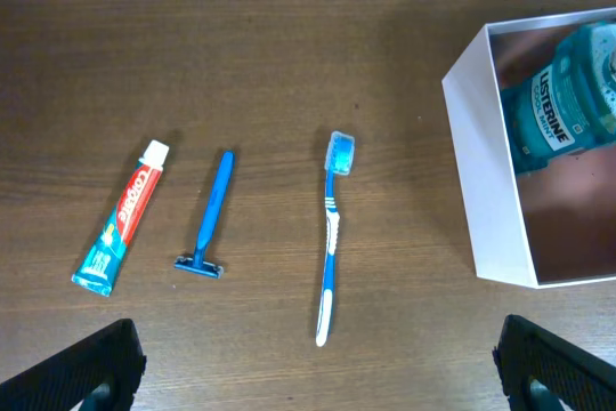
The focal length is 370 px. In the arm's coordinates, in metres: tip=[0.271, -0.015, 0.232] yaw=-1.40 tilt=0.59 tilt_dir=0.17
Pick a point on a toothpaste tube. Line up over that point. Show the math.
Toothpaste tube: at (95, 275)
Where the gripper would land: (321, 279)
Gap right in the image: about -0.198 m
Gap up in the image: about 0.002 m
Image right, in the arm's axes = (cos(yaw), sin(yaw)) = (cos(-1.40), sin(-1.40)) = (0.170, -0.985)
Image up, in the arm's axes = (-sin(yaw), cos(yaw)) = (0.985, 0.170)
Move = gap right * image right + gap up * image up = -0.198 * (0.170, -0.985) + 0.002 * (0.985, 0.170) = (-0.032, 0.195) m
Goal = tip + move = (0.271, -0.015) + (-0.032, 0.195) = (0.239, 0.180) m
Length of the move = sqrt((-0.032)^2 + 0.195^2) = 0.198 m
Lined up before moving (within 0.02 m)? 0.198 >= 0.02, so no
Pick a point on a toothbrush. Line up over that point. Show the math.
Toothbrush: at (340, 150)
Where the gripper would land: (321, 279)
Gap right in the image: about 0.016 m
Gap up in the image: about 0.115 m
Image right, in the arm's axes = (cos(yaw), sin(yaw)) = (cos(-1.40), sin(-1.40)) = (0.170, -0.985)
Image up, in the arm's axes = (-sin(yaw), cos(yaw)) = (0.985, 0.170)
Move = gap right * image right + gap up * image up = 0.016 * (0.170, -0.985) + 0.115 * (0.985, 0.170) = (0.116, 0.004) m
Goal = tip + move = (0.271, -0.015) + (0.116, 0.004) = (0.387, -0.011) m
Length of the move = sqrt(0.116^2 + 0.004^2) = 0.116 m
Lined up before moving (within 0.02 m)? 0.116 >= 0.02, so no
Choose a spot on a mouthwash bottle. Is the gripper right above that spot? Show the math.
Mouthwash bottle: at (578, 109)
Where the gripper would land: (321, 279)
Gap right in the image: about 0.159 m
Gap up in the image: about 0.112 m
Image right, in the arm's axes = (cos(yaw), sin(yaw)) = (cos(-1.40), sin(-1.40)) = (0.170, -0.985)
Image up, in the arm's axes = (-sin(yaw), cos(yaw)) = (0.985, 0.170)
Move = gap right * image right + gap up * image up = 0.159 * (0.170, -0.985) + 0.112 * (0.985, 0.170) = (0.137, -0.138) m
Goal = tip + move = (0.271, -0.015) + (0.137, -0.138) = (0.408, -0.153) m
Length of the move = sqrt(0.137^2 + (-0.138)^2) = 0.194 m
Lined up (within 0.02 m)? 0.194 >= 0.02, so no
